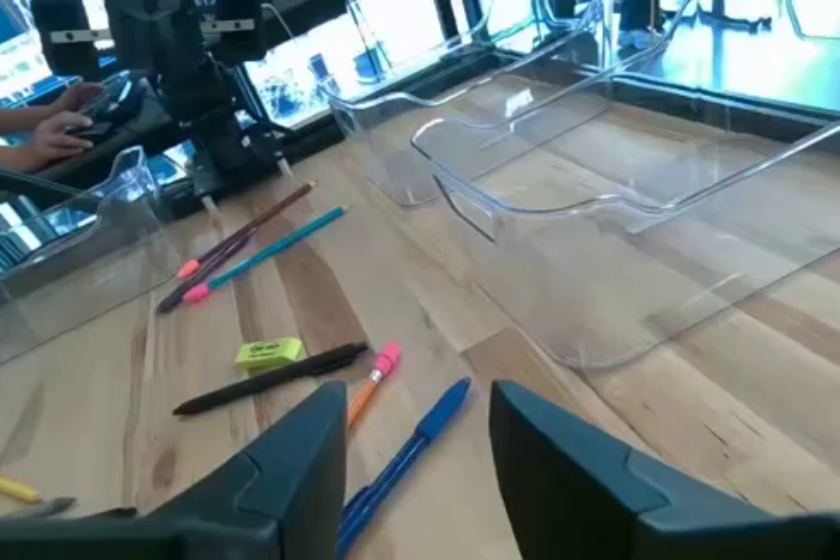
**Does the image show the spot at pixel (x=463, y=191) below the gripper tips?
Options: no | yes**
no

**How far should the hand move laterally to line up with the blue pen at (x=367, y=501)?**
Left by 13 mm

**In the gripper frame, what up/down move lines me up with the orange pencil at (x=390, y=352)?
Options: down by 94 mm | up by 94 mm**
down by 94 mm

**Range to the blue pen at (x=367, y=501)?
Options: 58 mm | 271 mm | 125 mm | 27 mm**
271 mm

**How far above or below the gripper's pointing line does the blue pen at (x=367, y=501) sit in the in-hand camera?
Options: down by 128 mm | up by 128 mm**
down by 128 mm

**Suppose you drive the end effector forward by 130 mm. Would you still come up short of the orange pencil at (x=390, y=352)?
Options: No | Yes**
Yes

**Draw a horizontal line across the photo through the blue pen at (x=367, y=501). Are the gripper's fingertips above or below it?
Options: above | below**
above

